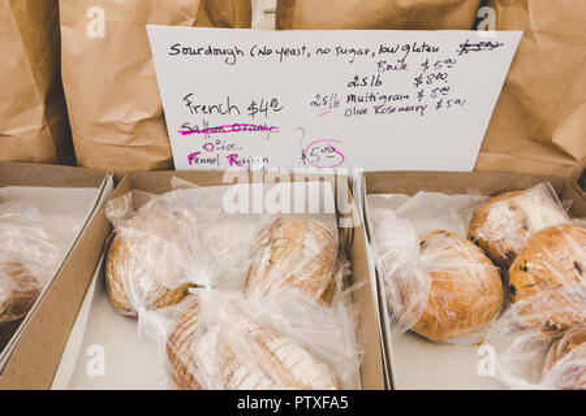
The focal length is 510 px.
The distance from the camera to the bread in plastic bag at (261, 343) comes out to 51 cm.
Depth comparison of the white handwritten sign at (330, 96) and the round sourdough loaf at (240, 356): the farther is the white handwritten sign.
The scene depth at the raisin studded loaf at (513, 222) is 63 cm.
